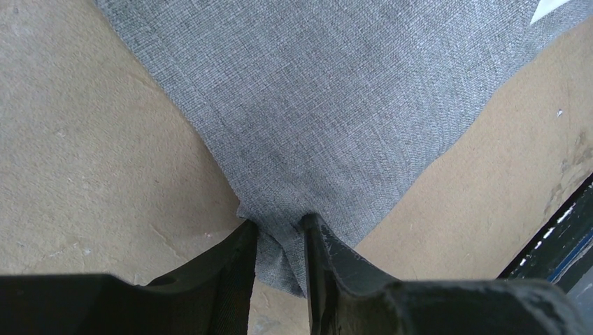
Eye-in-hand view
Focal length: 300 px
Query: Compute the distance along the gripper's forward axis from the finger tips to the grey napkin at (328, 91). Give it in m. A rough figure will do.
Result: 0.02 metres.
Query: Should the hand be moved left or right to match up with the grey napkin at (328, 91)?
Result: Right.
